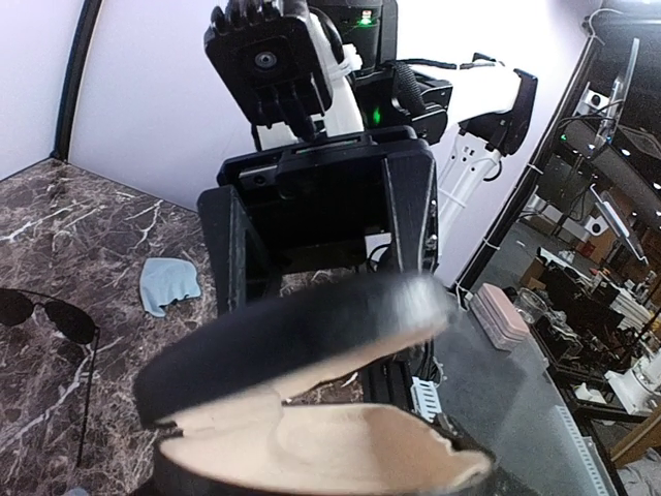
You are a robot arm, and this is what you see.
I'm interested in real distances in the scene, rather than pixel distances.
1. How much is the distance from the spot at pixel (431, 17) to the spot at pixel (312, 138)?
57.7 cm
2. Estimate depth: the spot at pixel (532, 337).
79.6 cm
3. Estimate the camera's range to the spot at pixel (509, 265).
324.7 cm
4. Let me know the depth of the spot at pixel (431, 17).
54.5 cm
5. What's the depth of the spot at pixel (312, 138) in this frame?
16.6 cm
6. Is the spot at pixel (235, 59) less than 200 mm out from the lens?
yes
